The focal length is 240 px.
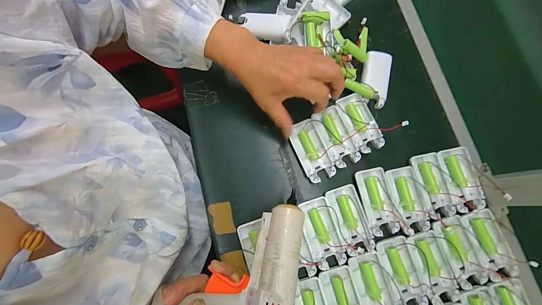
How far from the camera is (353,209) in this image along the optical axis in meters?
0.35

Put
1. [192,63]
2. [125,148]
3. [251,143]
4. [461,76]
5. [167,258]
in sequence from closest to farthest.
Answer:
1. [125,148]
2. [167,258]
3. [192,63]
4. [251,143]
5. [461,76]

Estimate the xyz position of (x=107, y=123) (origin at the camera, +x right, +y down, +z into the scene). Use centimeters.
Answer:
(-16.1, -2.8, 23.3)

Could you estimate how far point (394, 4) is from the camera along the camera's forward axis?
433mm

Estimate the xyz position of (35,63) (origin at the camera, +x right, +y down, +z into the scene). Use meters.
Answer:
(-0.171, -0.065, 0.171)

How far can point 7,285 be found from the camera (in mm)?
158

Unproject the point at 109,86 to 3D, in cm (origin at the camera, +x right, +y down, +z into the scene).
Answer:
(-15.3, -6.2, 22.4)

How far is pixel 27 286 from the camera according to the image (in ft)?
0.54

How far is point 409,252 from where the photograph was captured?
0.33 m

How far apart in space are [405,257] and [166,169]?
0.34 metres

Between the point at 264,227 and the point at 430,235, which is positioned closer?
the point at 264,227

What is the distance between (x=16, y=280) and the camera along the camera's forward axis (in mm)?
161

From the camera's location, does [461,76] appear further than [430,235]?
Yes

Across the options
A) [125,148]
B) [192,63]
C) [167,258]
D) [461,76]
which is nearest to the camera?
[125,148]

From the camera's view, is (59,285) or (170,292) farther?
(170,292)

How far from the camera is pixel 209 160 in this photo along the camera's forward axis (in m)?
0.36

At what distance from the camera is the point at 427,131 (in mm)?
384

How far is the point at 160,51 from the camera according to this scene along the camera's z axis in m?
0.32

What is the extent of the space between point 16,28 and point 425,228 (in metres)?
0.47

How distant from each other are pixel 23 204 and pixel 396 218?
40.2 centimetres

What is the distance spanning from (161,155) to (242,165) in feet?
0.42

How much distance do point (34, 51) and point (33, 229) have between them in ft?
0.42

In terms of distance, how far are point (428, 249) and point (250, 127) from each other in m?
0.32
